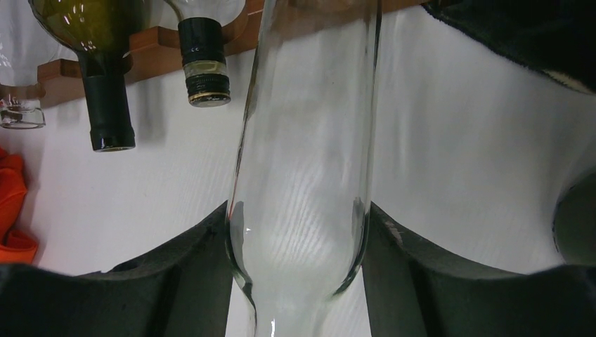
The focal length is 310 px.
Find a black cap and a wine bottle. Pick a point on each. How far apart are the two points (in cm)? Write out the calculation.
Black cap: pixel (112, 133), depth ≈ 22.6 cm
Wine bottle: pixel (92, 24), depth ≈ 22.1 cm
Gap across the image ≈ 8.0 cm
Depth gap = 22.6 − 22.1 = 0.5 cm
Total distance = √(gap across the image² + depth gap²) = √(8.0² + 0.5²) = 8.0 cm
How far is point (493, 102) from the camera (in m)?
0.19
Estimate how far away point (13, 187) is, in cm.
28.7
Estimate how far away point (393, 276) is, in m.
0.09
